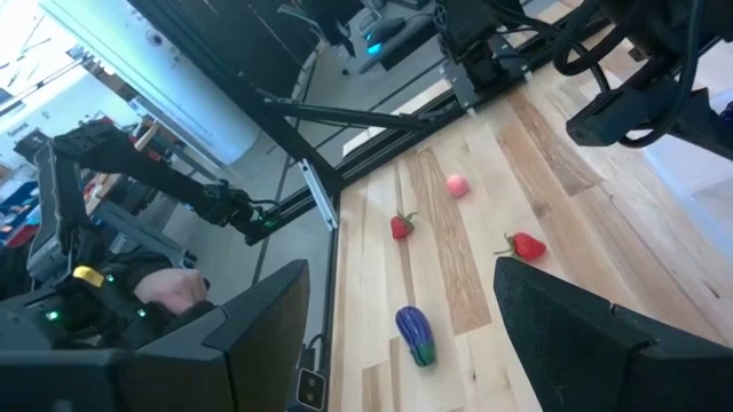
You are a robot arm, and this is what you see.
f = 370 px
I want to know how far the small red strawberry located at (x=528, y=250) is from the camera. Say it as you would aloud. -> Forty centimetres.
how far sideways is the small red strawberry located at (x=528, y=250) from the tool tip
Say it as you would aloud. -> Right sixteen centimetres.
